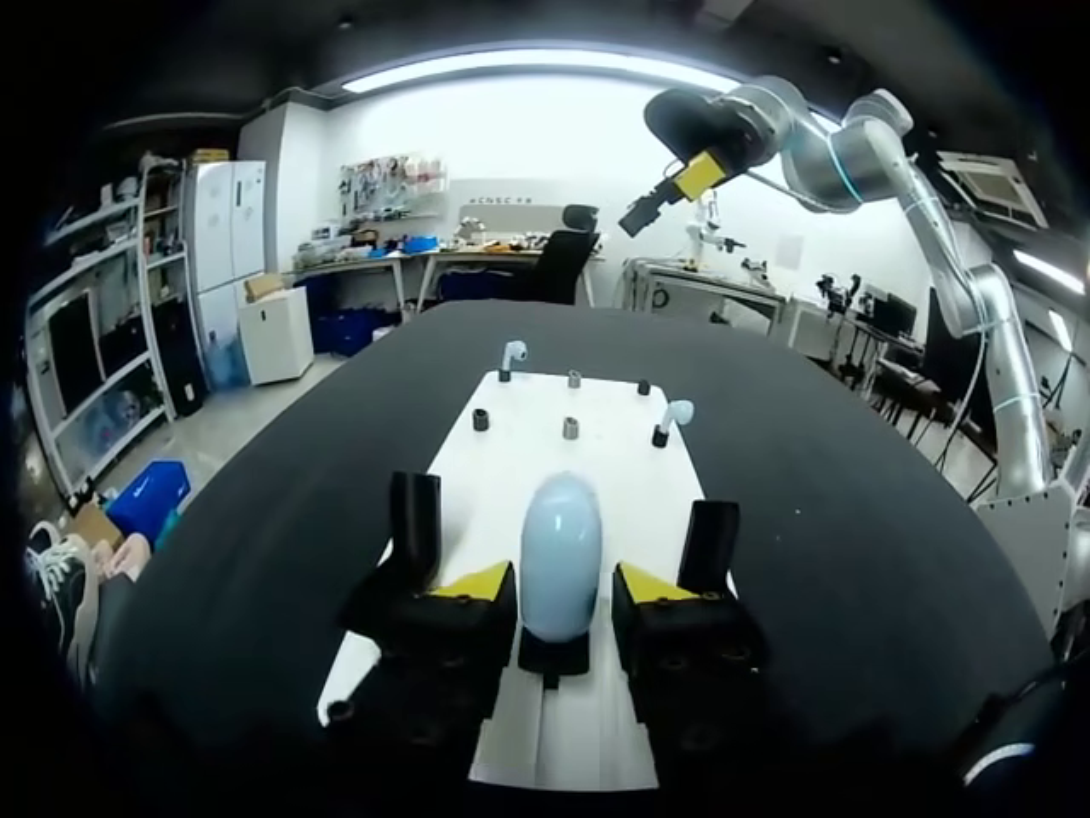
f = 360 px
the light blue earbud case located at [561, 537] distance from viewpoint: 8.9 cm.
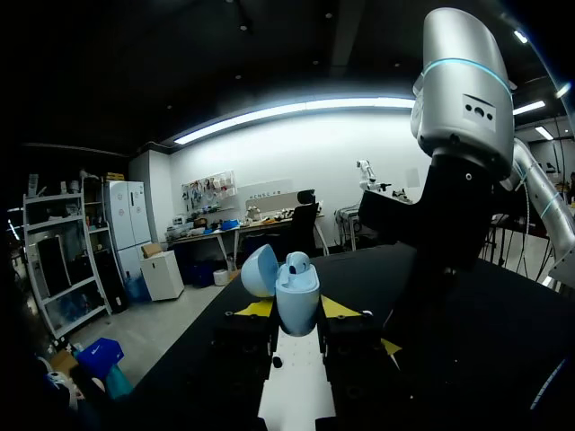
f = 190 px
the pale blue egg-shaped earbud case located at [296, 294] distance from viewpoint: 9.2 cm.
